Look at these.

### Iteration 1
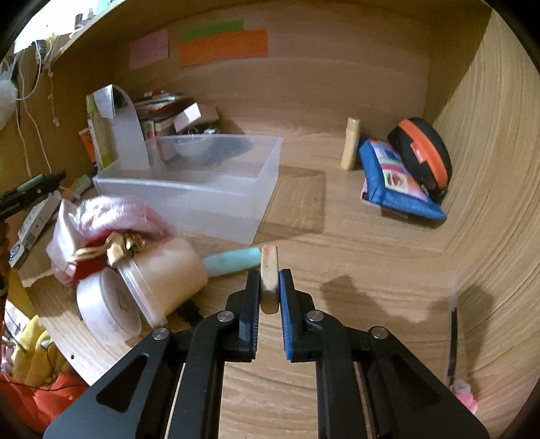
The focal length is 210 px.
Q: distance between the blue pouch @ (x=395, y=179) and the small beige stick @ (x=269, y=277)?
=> Approx. 22.9 cm.
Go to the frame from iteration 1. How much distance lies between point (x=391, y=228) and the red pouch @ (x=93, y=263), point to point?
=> Approx. 33.7 cm.
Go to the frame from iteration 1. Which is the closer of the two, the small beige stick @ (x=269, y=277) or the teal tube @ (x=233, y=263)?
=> The small beige stick.

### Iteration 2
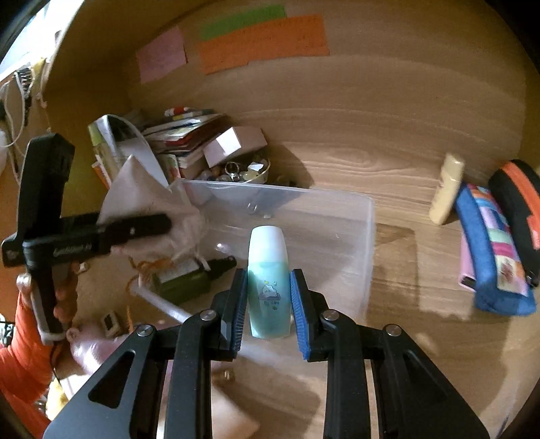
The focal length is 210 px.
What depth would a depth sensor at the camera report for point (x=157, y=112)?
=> Approx. 36.4 cm.
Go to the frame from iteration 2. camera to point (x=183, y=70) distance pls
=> Approx. 27.9 cm.

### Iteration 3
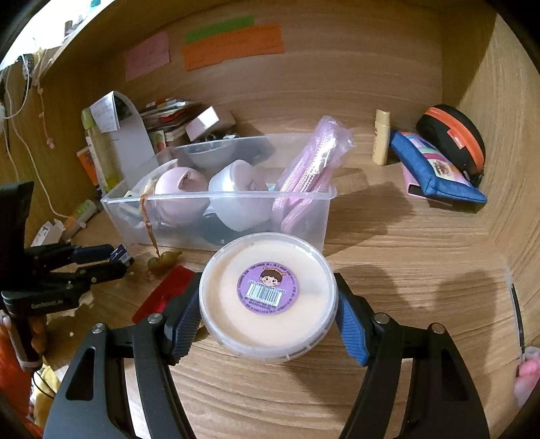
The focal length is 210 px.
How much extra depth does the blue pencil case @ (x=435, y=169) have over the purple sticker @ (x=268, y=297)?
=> Approx. 10.1 cm.
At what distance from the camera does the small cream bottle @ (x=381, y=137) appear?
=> Approx. 29.7 cm.
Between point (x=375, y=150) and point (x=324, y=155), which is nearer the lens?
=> Point (x=324, y=155).
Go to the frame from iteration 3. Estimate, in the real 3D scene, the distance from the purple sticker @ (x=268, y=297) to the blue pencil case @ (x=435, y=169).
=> Approx. 25.8 cm.
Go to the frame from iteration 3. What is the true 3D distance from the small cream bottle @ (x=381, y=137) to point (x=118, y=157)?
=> Approx. 51.6 cm.
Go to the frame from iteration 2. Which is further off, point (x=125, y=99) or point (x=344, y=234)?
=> Point (x=125, y=99).
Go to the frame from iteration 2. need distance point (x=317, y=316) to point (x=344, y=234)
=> Approx. 15.7 cm.
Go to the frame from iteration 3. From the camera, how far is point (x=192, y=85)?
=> Approx. 34.6 cm.
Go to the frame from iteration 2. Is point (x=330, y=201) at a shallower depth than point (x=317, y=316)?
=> No.
